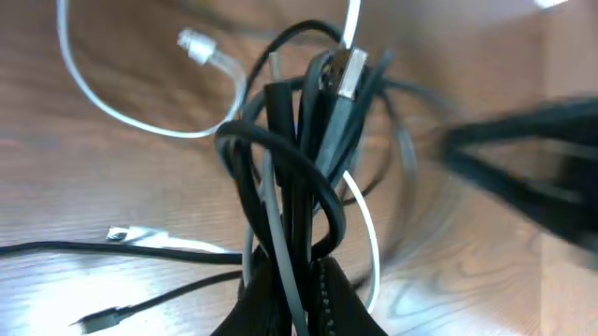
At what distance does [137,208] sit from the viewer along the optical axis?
0.224m

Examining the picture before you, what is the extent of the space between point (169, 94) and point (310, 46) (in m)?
0.153

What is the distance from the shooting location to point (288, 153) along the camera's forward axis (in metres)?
0.085

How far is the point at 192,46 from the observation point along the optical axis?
244 mm

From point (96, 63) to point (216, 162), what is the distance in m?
0.109

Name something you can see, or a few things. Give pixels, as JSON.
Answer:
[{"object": "cables", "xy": [291, 140]}]

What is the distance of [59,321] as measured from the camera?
199mm

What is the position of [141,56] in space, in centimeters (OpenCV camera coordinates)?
(-11.8, -8.3, 22.3)

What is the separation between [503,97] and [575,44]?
0.276m

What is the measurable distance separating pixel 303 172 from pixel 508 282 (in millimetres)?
728

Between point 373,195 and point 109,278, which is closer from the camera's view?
point 109,278

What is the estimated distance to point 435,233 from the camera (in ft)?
1.502

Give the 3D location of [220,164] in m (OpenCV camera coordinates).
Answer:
(-0.070, -0.003, 0.260)

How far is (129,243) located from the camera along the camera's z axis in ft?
0.727

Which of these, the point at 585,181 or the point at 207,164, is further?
the point at 207,164

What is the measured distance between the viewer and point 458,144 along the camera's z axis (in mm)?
177

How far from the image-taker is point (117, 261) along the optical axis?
0.217 m

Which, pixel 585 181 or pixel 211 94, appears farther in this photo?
pixel 211 94
